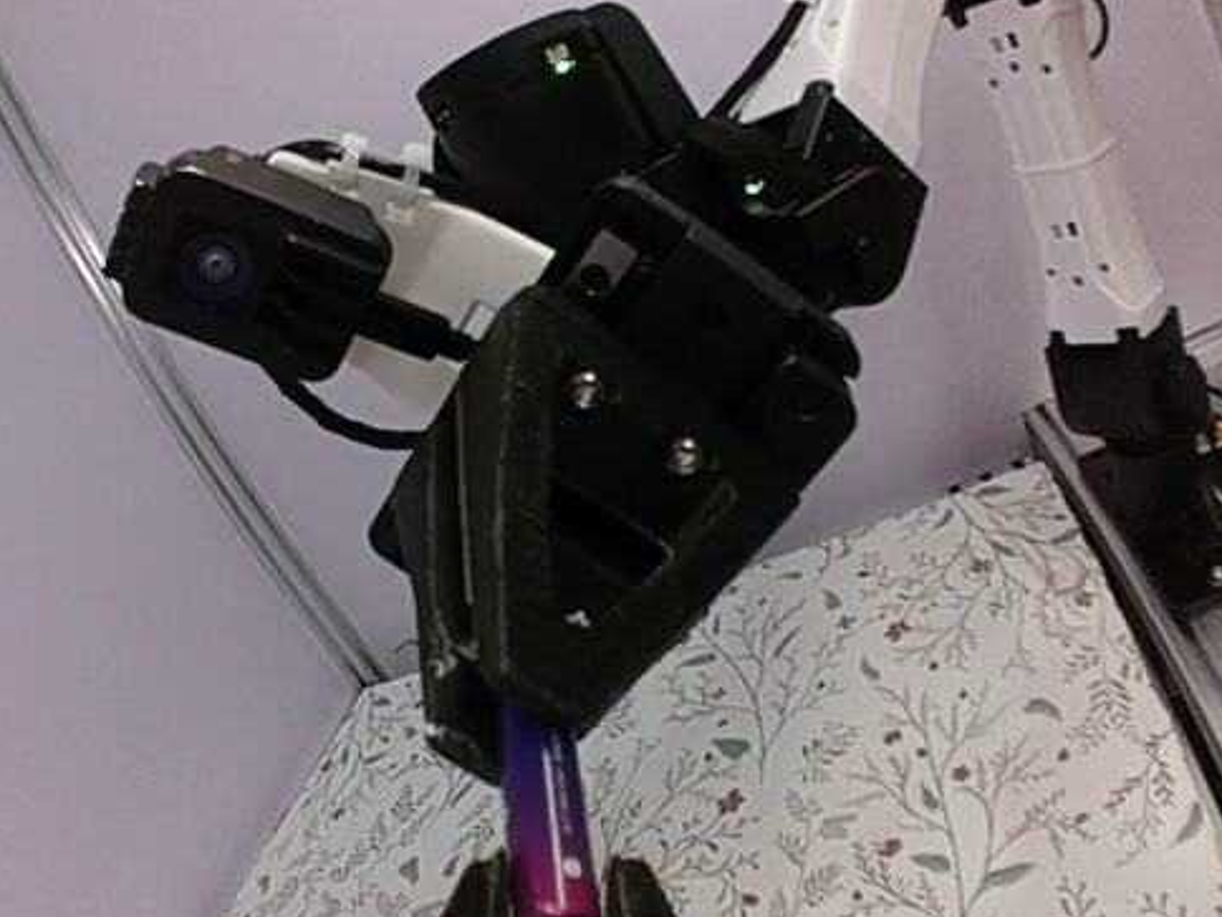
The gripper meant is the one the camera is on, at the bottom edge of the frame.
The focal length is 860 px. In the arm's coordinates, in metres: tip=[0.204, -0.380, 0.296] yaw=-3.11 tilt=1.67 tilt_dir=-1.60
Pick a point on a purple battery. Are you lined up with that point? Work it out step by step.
Purple battery: at (546, 824)
Going straight down, the gripper lands at: (556, 889)
Offset right in the picture ≈ 0.003 m
Offset up in the picture ≈ 0.002 m
Picture right, in the arm's axes = (cos(yaw), sin(yaw)) = (cos(-3.11), sin(-3.11)) = (-1.000, -0.032)
Picture up, in the arm's axes = (-sin(yaw), cos(yaw)) = (0.032, -1.000)
Move = offset right × picture right + offset up × picture up = 0.003 × (-1.000, -0.032) + 0.002 × (0.032, -1.000) = (-0.003, -0.002) m
Target = tip + move = (0.204, -0.380) + (-0.003, -0.002) = (0.201, -0.382) m
Distance to move = √((-0.003)² + (-0.002)²) = 0.004 m
Lined up (within 0.02 m)? 0.004 < 0.02, so yes
